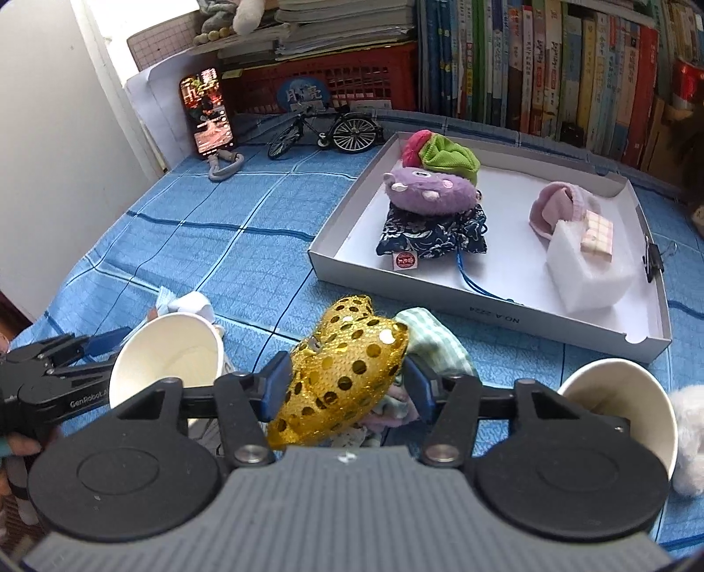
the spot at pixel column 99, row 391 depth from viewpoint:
17 cm.
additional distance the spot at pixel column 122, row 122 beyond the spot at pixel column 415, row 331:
22 cm.
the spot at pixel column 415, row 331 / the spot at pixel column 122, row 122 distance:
53 cm.
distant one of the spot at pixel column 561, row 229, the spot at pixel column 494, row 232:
The spot at pixel column 494, row 232.
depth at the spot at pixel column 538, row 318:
20 cm.
